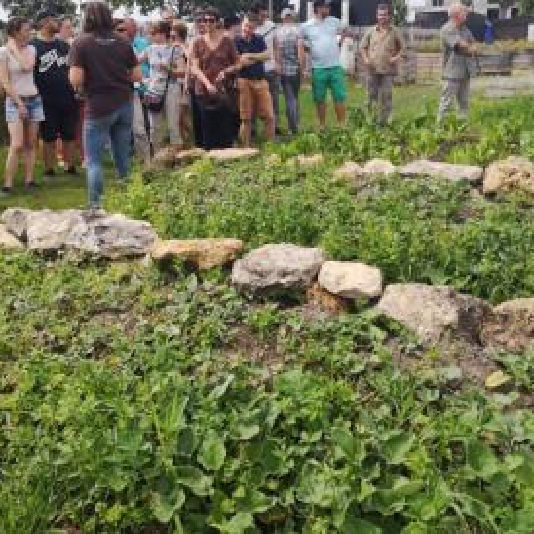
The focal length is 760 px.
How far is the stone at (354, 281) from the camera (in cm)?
344.1
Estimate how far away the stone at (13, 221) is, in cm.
481.6
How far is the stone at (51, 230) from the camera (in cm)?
441.4
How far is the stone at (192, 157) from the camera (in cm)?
710.5
